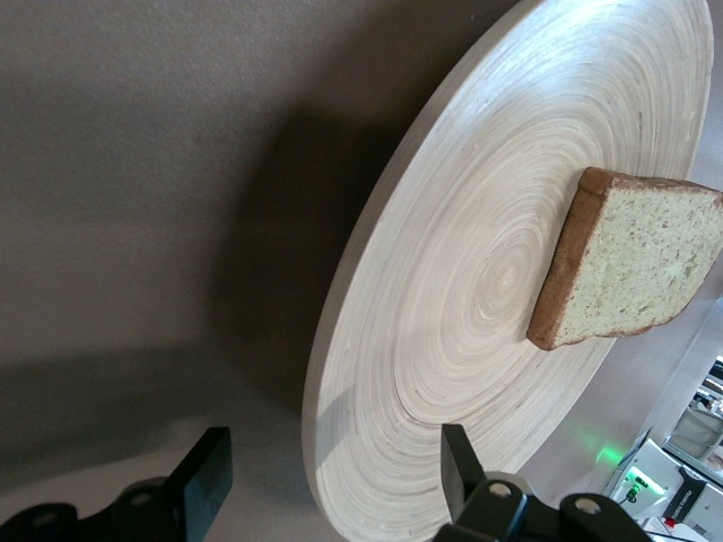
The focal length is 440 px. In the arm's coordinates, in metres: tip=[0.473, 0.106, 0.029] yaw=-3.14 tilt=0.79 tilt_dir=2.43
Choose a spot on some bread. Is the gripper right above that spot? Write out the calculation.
Bread: pixel (641, 239)
Going straight down, the gripper lands at: (337, 441)
Offset right in the picture ~ 0.224 m
Offset up in the picture ~ 0.013 m
Picture right, in the arm's axes = (cos(yaw), sin(yaw)) = (cos(-3.14), sin(-3.14)) = (-1.000, -0.002)
Picture up, in the arm's axes = (-sin(yaw), cos(yaw)) = (0.002, -1.000)
Move = offset right * picture right + offset up * picture up = 0.224 * (-1.000, -0.002) + 0.013 * (0.002, -1.000) = (-0.224, -0.013) m
Target = tip + move = (0.473, 0.106) + (-0.224, -0.013) = (0.249, 0.093) m
Length of the move = sqrt((-0.224)**2 + (-0.013)**2) = 0.224 m
Lined up (within 0.02 m)? 0.224 >= 0.02, so no
